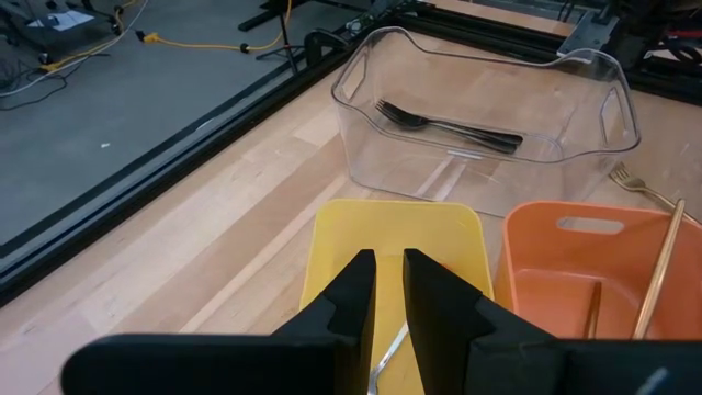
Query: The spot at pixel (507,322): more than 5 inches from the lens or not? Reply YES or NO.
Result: NO.
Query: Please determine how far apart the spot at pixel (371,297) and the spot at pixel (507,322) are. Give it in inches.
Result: About 1.1 inches.
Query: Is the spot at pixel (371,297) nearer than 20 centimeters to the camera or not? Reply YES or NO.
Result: YES.
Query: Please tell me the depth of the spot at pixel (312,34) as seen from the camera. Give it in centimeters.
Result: About 57.5 centimeters.
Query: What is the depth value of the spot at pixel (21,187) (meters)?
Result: About 1.645 meters.
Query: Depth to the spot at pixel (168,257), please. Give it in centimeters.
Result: About 33.9 centimeters.
